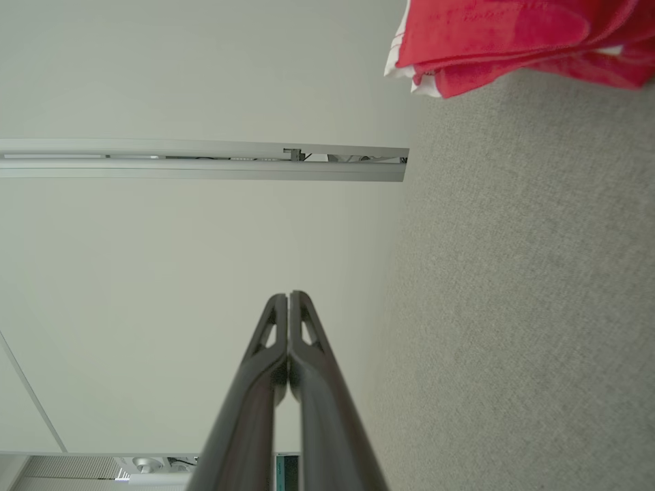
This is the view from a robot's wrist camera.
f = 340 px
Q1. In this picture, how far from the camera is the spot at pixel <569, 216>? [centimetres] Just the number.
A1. 17.7

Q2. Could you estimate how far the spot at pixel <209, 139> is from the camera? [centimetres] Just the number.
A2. 66.7

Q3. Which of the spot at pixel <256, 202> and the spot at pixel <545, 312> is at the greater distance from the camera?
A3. spot at pixel <256, 202>

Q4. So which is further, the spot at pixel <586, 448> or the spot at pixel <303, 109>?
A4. spot at pixel <303, 109>

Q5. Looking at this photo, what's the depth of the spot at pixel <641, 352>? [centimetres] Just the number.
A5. 13.8

